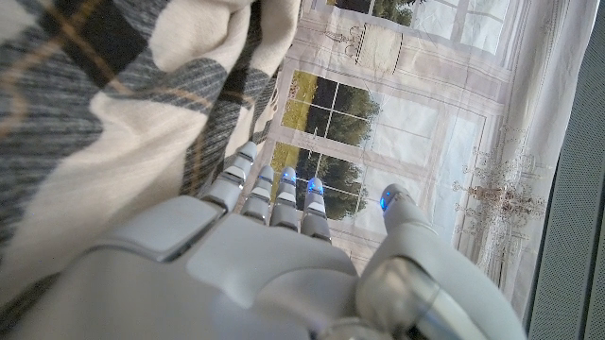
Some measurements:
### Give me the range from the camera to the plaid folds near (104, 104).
11.6 centimeters

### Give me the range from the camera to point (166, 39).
14.7 centimeters

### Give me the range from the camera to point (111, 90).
12.0 centimeters

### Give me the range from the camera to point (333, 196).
57.2 centimeters

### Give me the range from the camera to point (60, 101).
9.2 centimeters

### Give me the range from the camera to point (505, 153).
58.9 centimeters

